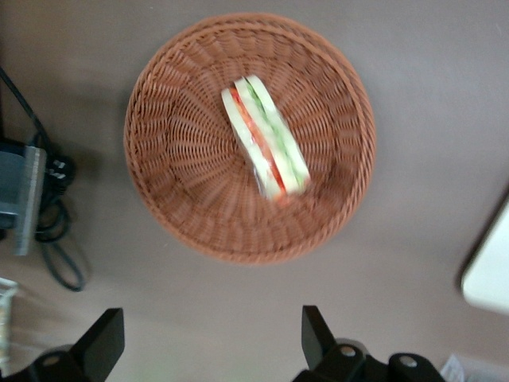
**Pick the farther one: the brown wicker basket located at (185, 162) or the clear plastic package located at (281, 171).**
The brown wicker basket.

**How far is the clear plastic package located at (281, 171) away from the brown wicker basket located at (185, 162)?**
Roughly 16.3 centimetres.

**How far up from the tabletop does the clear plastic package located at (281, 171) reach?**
Roughly 12.0 centimetres.

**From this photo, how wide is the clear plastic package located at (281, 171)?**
Roughly 5.1 centimetres.

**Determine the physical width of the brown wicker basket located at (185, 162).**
Roughly 28.7 centimetres.

